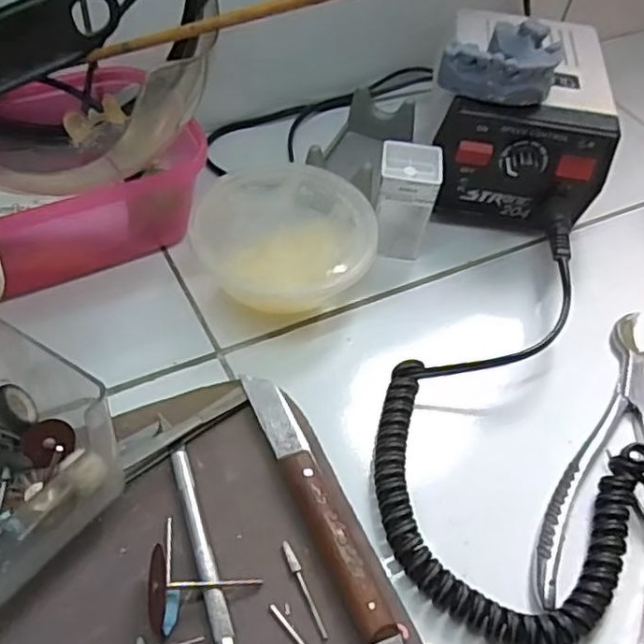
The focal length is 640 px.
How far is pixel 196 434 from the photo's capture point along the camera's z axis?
311 mm

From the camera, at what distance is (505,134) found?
1.259ft

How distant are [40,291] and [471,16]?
1.087 feet

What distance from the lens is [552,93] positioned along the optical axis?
396 millimetres

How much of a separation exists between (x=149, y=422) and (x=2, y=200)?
5.44 inches

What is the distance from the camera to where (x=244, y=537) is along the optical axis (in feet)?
0.93

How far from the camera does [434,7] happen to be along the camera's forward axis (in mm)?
529

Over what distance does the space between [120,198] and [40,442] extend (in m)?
0.15

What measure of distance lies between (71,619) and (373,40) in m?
0.47

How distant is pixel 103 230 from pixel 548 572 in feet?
0.94

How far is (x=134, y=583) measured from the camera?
0.27m

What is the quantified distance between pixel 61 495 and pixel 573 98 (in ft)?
1.16

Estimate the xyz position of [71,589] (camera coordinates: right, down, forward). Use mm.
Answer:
(-107, 114, 262)

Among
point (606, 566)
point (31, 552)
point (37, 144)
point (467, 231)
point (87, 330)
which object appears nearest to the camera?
point (31, 552)

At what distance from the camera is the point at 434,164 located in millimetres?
385

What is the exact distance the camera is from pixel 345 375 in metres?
0.35

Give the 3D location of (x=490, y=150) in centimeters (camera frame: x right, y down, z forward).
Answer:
(9.7, -9.9, 38.5)

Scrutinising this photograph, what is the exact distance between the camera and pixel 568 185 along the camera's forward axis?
0.41m

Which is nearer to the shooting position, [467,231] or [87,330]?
[87,330]

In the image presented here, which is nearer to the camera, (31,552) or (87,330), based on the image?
(31,552)

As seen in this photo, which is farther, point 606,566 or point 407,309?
point 407,309

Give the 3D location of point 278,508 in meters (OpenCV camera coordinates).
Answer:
(-0.021, 0.087, 0.294)

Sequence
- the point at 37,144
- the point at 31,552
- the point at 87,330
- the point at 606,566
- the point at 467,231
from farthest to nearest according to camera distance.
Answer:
the point at 467,231
the point at 37,144
the point at 87,330
the point at 606,566
the point at 31,552
